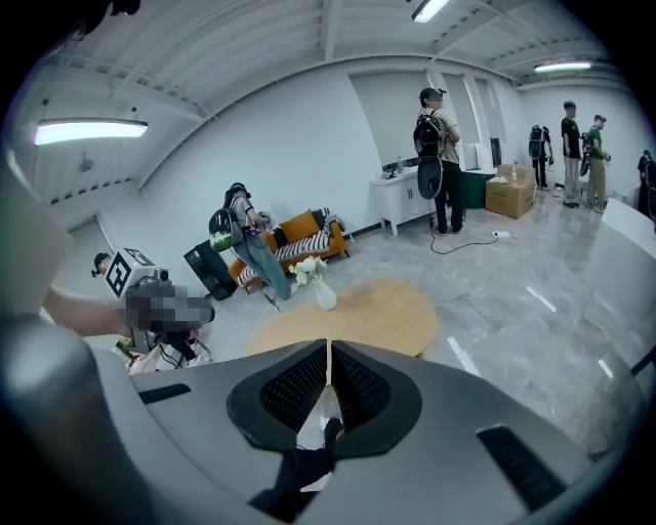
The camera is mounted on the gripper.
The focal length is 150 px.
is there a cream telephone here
No.
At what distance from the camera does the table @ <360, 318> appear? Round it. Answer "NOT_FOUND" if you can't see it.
0.7 metres.
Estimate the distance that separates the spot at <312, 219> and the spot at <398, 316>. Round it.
1.9 metres.
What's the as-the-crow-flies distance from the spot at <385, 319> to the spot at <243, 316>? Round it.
1.9 metres.
